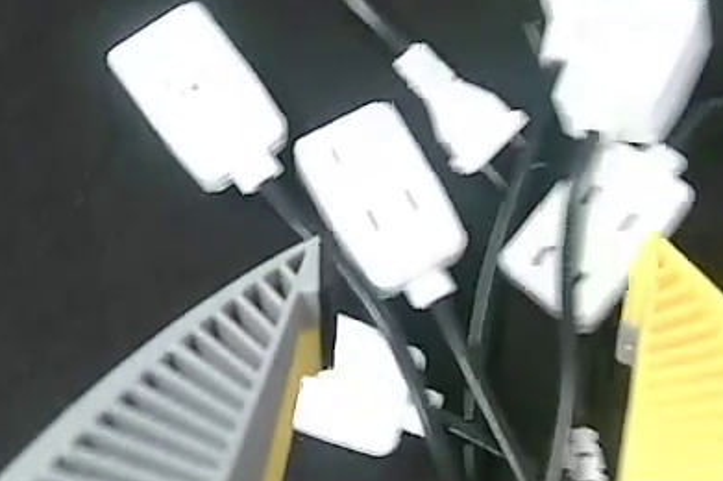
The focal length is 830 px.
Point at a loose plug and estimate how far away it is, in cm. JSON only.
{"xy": [457, 111], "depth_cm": 23.8}
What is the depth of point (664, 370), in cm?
10.0
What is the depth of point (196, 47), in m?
0.241
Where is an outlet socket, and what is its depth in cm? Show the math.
Position in the image: (378, 200)
Endpoints: (335, 121), (441, 299)
Span in pixels = √((441 - 335)² + (299 - 121)²) = 207 px
Actual span ≈ 5.6 cm
Depth = focal length × actual span / span in pixels = 830 × 5.6 / 207 = 22.5 cm
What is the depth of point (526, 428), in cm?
22.1
